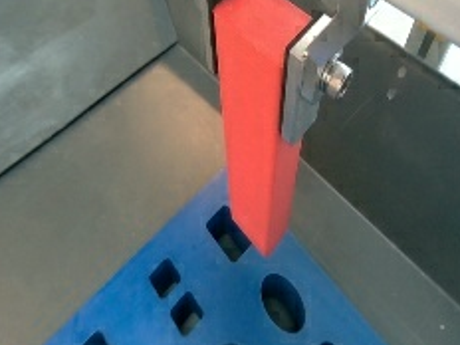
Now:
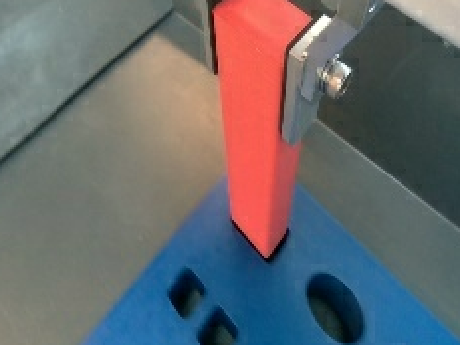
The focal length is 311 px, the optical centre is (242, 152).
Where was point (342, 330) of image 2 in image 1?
[291, 324]
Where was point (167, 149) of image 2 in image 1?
[161, 163]
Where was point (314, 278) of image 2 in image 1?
[268, 278]
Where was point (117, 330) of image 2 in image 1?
[108, 301]
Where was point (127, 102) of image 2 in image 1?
[131, 119]
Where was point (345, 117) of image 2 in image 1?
[315, 150]
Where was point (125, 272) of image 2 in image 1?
[118, 261]
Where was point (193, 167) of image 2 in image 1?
[182, 180]
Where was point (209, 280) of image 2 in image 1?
[183, 270]
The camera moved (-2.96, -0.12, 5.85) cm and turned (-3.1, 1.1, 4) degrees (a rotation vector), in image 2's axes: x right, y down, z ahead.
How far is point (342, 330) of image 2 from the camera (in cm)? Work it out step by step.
Same point in image 1: (291, 324)
Lens distortion: small, but non-square pixels can throw off triangulation
Depth by eye: about 25.8 cm
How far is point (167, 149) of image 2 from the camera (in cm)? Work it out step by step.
Same point in image 1: (161, 163)
Lens distortion: small
With the camera's turn undone = (161, 163) rotated by (3.1, -1.1, -4) degrees = (155, 152)
Shift in x = 155 - 167 = -12 px
Pixels from centre = 155 - 242 = -87 px
Depth = (focal length * move right - pixels from centre * move ahead) / shift = (311 * (-2.96) - (-87) * 5.85) / (-12) = (-920.56 - (-508.95)) / (-12) = -411.61 / (-12) = 34.3 cm
